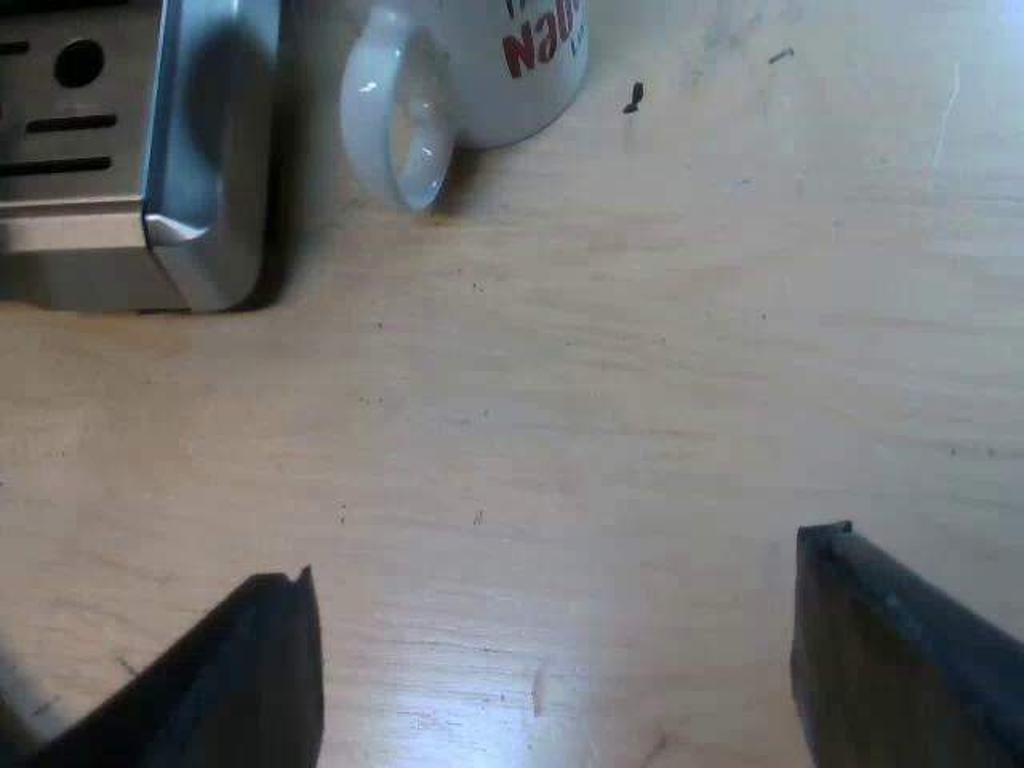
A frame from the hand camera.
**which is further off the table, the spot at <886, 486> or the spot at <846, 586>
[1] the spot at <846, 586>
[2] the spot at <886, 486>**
1

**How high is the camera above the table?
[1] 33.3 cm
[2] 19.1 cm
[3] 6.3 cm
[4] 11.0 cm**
1

